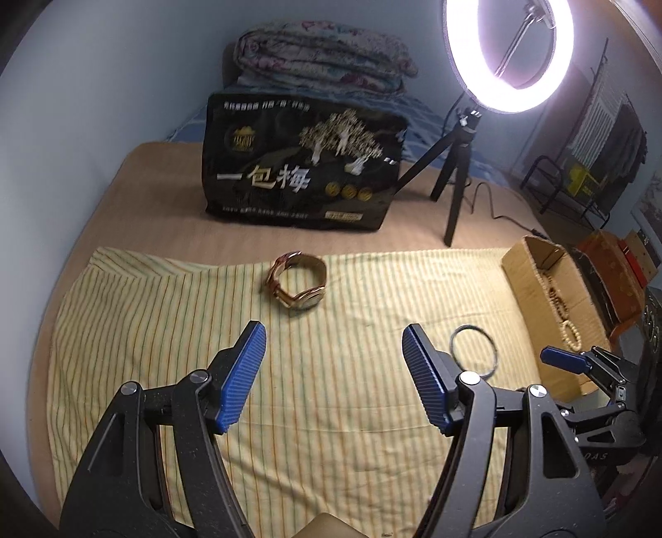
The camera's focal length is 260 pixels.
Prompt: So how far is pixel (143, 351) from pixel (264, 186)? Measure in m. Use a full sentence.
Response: Going straight from pixel (143, 351) to pixel (264, 186) covers 0.220 m.

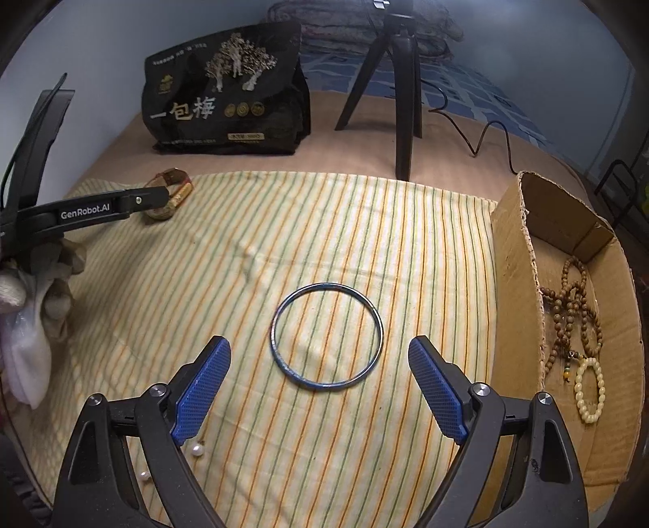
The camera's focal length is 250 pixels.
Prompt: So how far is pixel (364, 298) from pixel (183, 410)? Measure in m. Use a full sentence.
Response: Going straight from pixel (364, 298) to pixel (183, 410) covers 0.123 m.

